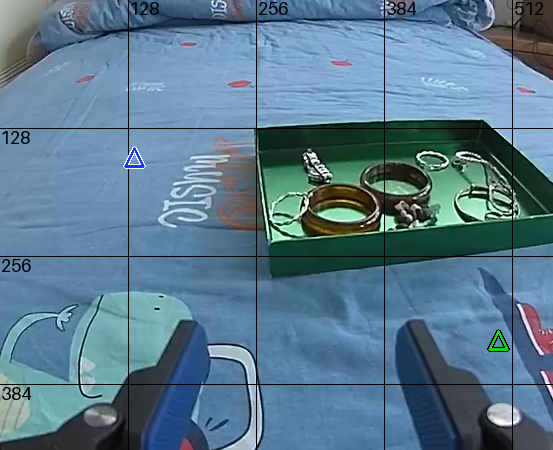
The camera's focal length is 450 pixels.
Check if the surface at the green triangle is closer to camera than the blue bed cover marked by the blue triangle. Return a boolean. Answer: True
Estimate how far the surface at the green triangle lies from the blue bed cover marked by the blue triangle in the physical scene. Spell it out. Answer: Forty-six centimetres
